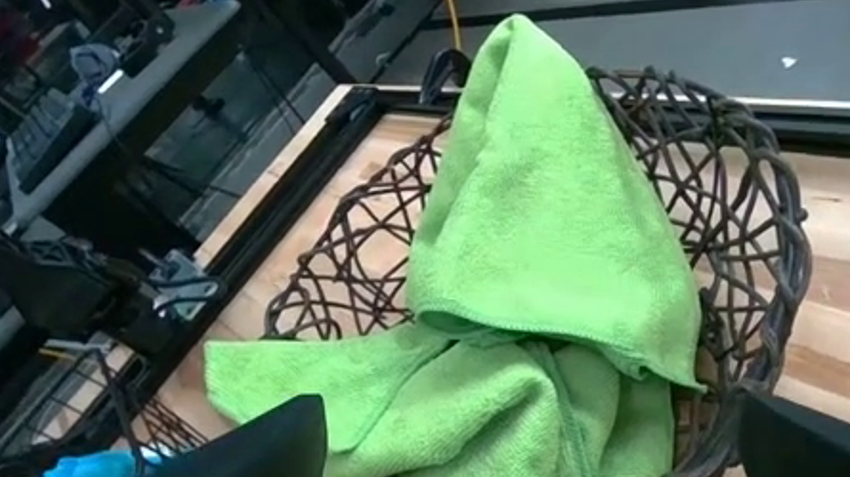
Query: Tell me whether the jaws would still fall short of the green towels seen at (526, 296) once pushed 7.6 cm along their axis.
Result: yes
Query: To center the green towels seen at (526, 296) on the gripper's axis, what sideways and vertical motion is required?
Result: 0.9 cm to the right and 3.6 cm down
